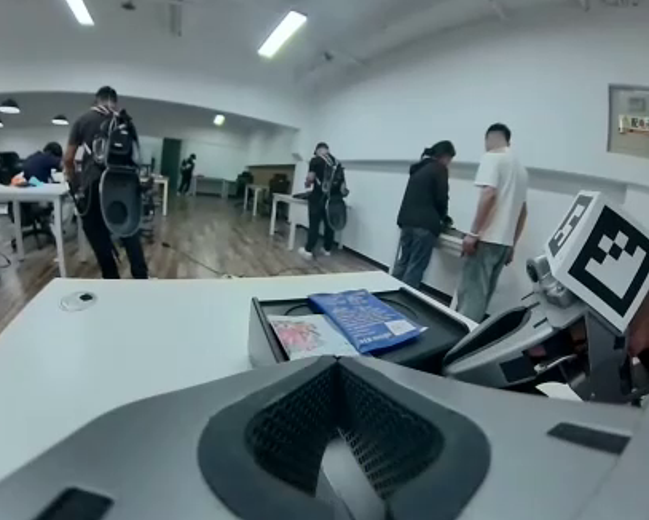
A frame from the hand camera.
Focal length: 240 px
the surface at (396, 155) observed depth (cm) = 285.8
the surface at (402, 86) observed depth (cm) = 260.9
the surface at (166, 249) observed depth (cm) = 259.9
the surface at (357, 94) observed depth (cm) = 328.3
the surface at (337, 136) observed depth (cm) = 378.5
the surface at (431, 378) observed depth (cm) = 8.3
